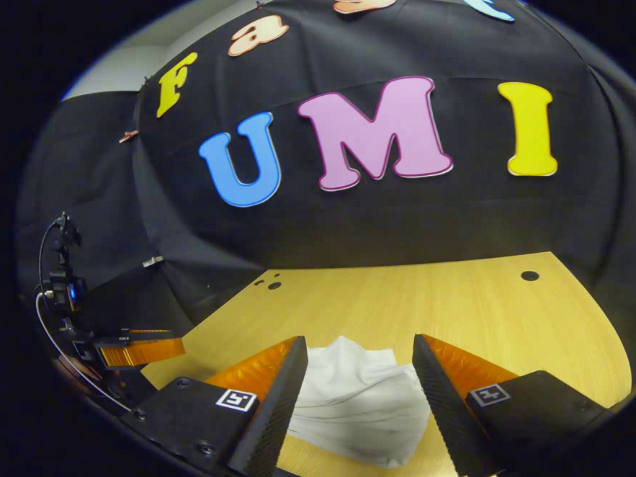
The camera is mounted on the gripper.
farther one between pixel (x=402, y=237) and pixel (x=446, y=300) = pixel (x=402, y=237)
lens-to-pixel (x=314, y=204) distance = 69cm
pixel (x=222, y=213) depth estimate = 84cm
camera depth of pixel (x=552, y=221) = 42cm
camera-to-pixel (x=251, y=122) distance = 60cm
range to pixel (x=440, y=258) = 64cm
